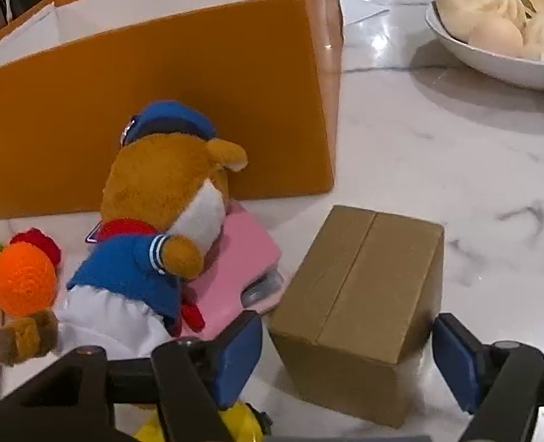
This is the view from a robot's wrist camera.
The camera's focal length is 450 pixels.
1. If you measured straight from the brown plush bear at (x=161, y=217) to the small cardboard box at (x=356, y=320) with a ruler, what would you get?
about 10.2 centimeters
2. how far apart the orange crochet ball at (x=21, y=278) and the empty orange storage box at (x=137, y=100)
about 11.5 centimeters
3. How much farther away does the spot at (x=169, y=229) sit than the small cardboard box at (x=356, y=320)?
about 7.1 centimeters
